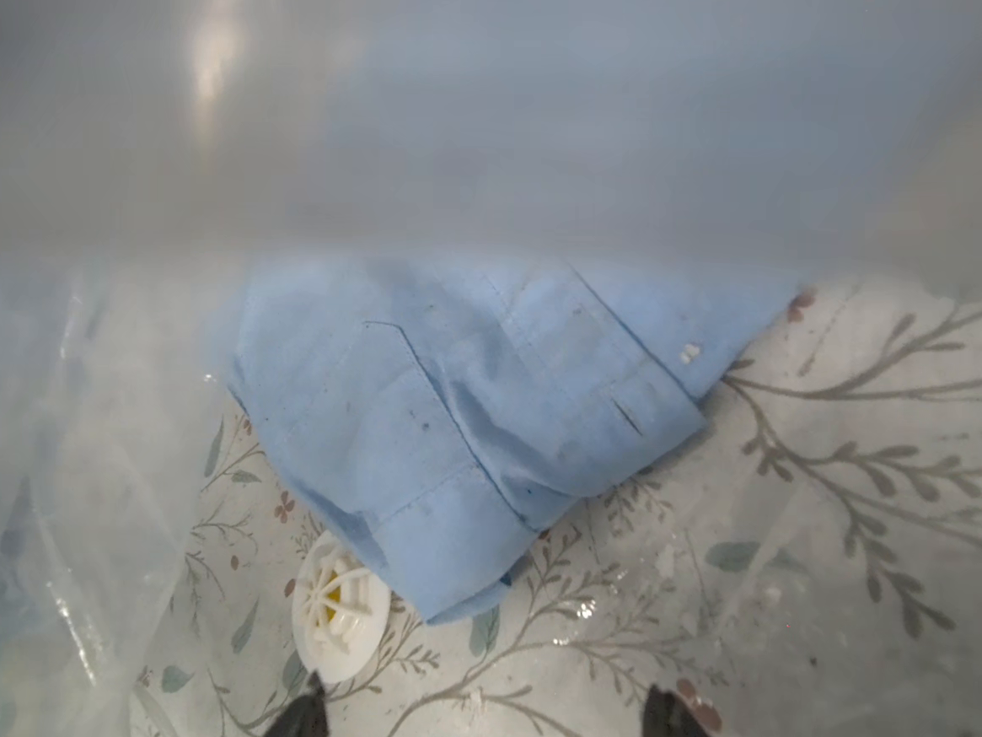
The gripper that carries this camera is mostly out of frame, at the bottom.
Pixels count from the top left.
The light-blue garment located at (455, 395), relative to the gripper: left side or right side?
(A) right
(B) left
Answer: (B)
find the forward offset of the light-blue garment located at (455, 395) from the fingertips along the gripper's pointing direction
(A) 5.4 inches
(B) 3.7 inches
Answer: (B)
